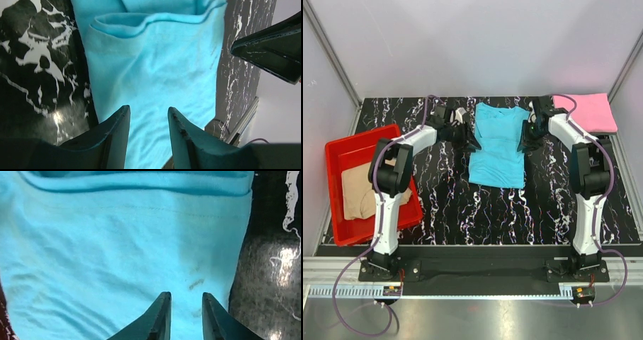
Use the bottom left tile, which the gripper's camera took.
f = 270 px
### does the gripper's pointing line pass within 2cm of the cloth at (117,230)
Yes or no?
No.

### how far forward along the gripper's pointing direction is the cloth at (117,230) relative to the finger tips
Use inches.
1.8in.

